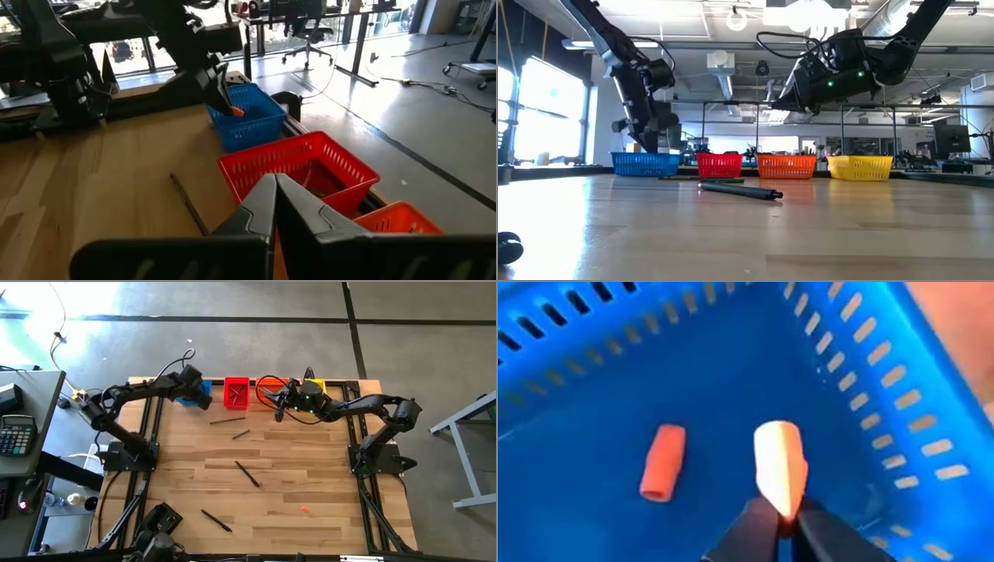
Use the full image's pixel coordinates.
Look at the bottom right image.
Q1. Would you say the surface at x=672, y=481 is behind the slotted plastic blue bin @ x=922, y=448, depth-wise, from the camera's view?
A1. Yes

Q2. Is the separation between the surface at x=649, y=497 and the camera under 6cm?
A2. No

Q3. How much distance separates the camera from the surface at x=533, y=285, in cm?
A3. 11.6cm

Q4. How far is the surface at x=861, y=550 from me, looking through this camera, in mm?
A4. 77mm

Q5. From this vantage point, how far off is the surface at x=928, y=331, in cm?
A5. 11.0cm

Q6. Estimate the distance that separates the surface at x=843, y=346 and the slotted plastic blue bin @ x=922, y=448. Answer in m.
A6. 0.038m

